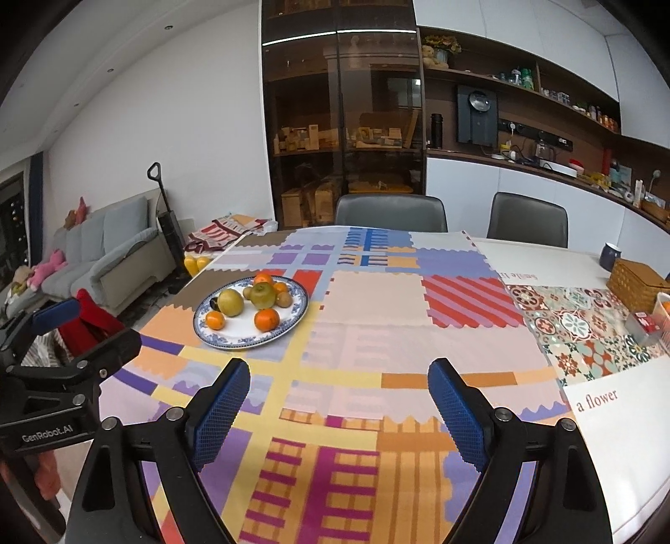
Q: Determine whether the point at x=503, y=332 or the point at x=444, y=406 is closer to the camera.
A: the point at x=444, y=406
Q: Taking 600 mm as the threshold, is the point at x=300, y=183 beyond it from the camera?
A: yes
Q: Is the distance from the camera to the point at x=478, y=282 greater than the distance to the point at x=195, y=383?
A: yes
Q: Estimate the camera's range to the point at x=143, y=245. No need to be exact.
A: 1584 mm
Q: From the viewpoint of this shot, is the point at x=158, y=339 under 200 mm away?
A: no
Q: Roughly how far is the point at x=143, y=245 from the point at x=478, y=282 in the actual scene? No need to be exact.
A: 2166 mm
